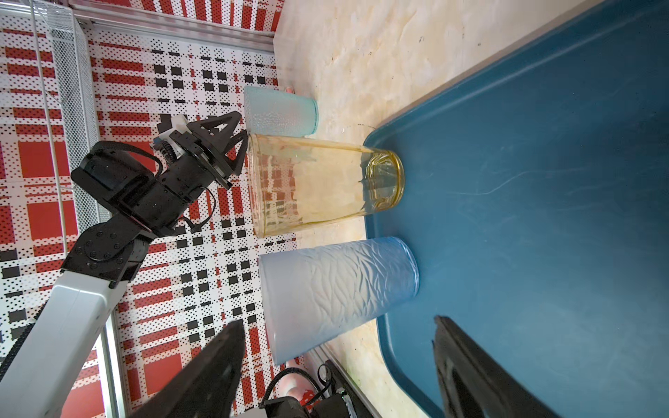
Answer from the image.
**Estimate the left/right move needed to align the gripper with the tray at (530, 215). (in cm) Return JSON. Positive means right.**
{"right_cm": 11.7}

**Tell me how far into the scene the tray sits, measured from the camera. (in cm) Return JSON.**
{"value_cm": 14.2}

